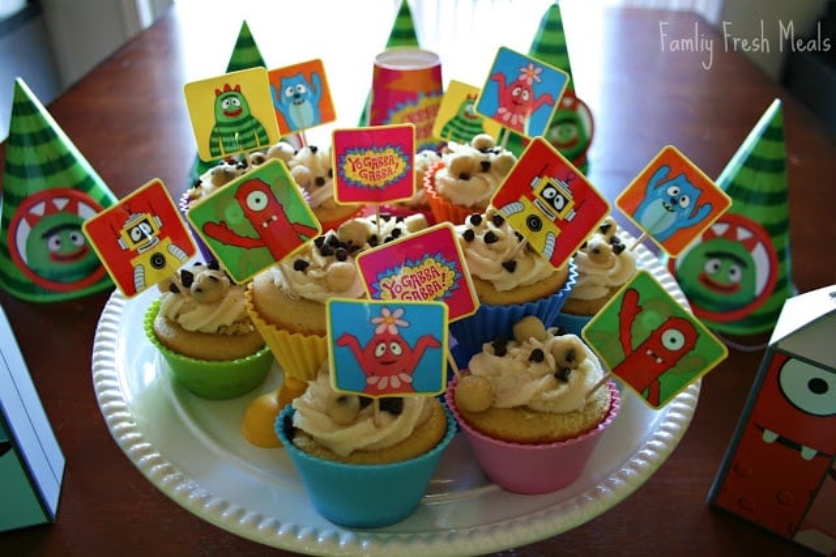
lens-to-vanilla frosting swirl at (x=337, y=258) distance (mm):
566
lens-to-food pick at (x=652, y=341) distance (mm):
503
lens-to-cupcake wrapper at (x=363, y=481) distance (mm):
500
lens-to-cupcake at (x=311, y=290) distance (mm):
562
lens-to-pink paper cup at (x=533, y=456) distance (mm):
515
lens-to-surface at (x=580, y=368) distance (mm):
536
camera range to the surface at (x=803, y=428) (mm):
520
